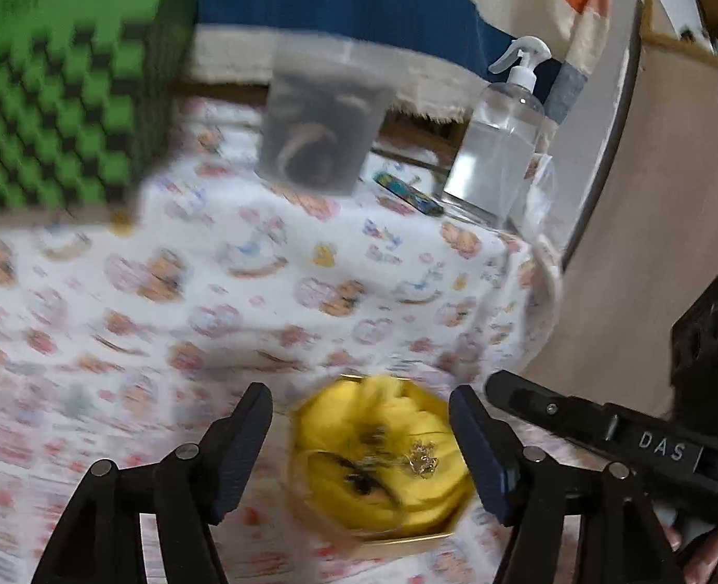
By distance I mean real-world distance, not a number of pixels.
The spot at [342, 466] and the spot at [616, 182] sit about 38.1 cm from each other.
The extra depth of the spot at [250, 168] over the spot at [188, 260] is 3.4 cm.
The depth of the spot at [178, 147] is 21.8 cm.
